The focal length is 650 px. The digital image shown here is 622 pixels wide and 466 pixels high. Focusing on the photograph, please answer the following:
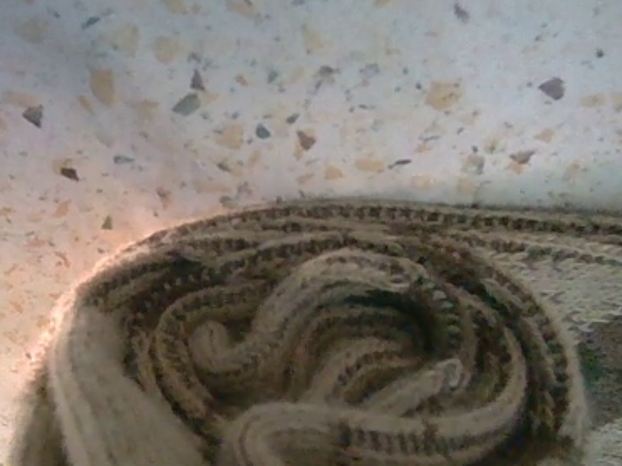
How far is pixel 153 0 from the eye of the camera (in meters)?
0.06

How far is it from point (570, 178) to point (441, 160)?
0.02 m

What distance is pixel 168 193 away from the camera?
0.08m

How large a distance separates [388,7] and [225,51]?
0.054 feet

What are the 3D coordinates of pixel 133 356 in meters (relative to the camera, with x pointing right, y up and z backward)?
(-0.021, -0.015, -0.076)

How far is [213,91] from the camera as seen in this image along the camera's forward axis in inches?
2.67

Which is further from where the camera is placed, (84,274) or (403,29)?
(84,274)

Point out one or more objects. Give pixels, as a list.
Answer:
- argyle sock (307, 404)

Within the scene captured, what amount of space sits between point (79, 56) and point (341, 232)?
0.04 metres

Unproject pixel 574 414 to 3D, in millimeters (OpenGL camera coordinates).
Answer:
(30, -21, -78)

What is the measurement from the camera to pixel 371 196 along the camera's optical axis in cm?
8.0

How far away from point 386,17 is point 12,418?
0.305 feet

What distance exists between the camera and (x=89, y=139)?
0.07 meters

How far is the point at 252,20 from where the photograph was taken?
62 millimetres

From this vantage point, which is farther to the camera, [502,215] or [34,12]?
[502,215]

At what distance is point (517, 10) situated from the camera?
0.209ft

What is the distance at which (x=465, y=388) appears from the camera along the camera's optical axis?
0.08m
